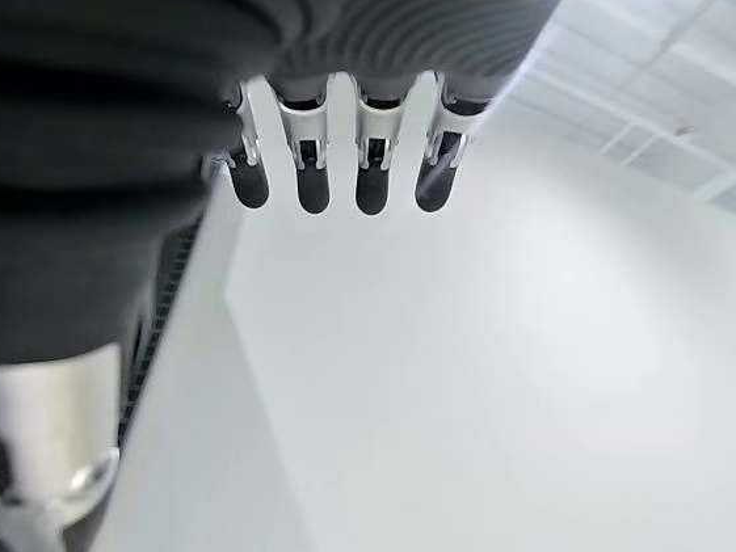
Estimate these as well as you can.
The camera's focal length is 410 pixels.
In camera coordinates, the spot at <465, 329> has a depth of 75.1 cm.
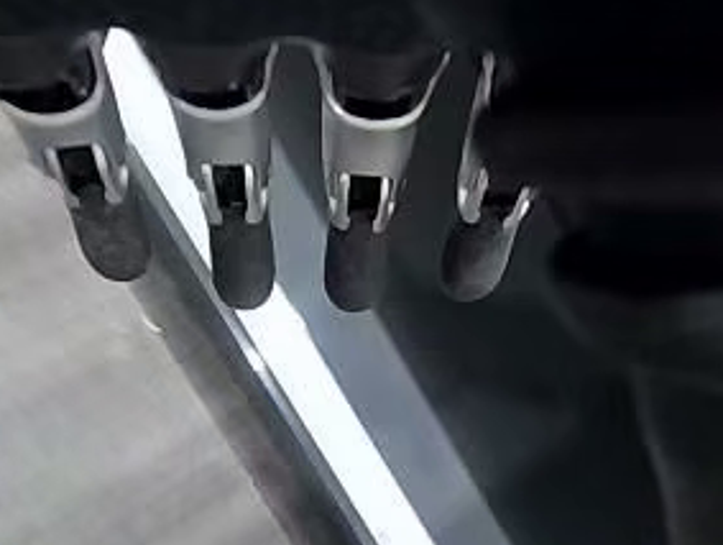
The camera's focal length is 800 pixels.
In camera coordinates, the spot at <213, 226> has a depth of 16.6 cm.
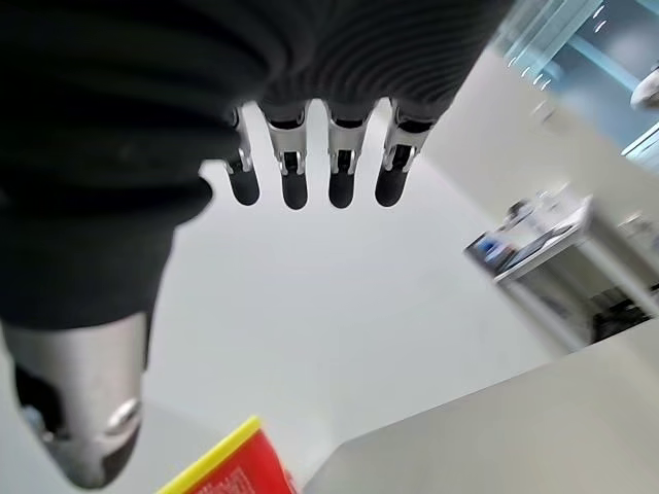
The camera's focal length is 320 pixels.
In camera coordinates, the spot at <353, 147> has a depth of 15.4 cm.
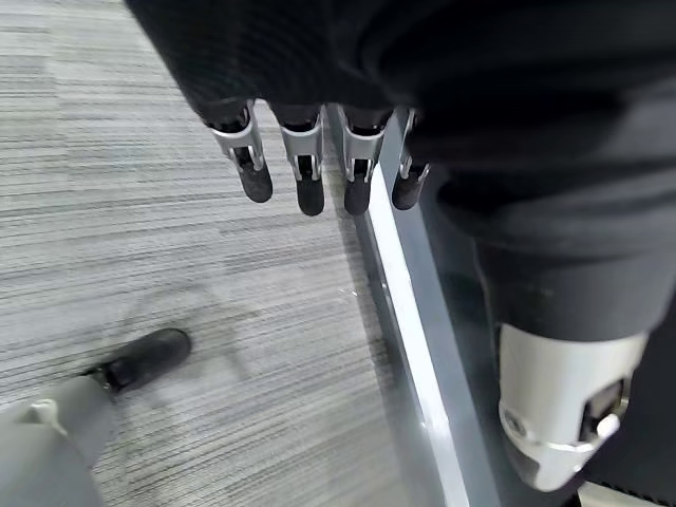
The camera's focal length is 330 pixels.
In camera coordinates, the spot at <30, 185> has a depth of 47.5 cm.
